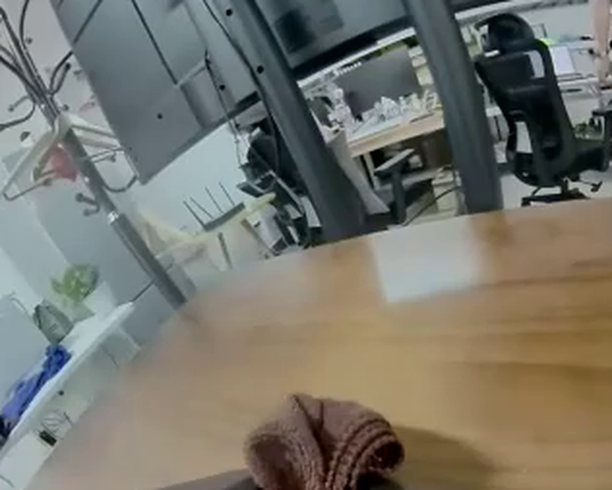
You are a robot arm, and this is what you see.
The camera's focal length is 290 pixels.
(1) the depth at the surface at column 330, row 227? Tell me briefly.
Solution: 452 millimeters.
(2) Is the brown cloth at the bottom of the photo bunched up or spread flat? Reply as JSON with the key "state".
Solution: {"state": "bunched up"}
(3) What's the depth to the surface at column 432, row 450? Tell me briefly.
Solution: Close to 117 millimeters.
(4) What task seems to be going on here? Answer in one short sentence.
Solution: A gripper seems to be handling a brown cloth at a wooden table.
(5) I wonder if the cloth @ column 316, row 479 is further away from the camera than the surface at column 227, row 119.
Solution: no
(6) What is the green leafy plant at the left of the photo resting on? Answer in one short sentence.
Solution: The plant is in a light-coloured pot on a white surface.
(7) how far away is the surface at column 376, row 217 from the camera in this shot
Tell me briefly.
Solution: 1279 millimeters from the camera.
